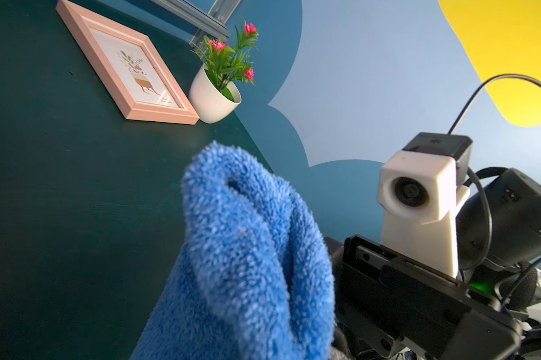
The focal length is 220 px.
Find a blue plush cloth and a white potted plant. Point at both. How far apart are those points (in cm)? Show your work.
Blue plush cloth: at (242, 205), depth ~ 6.3 cm
White potted plant: at (227, 64), depth ~ 39.9 cm
Difference across the image ~ 23.0 cm
Depth difference = 39.9 - 6.3 = 33.6 cm
Straight-line distance = sqrt(difference across the image**2 + depth difference**2) = sqrt(23.0**2 + 33.6**2) = 40.7 cm
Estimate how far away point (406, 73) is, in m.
0.481
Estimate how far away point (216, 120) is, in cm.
46.3
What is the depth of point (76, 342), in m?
0.183
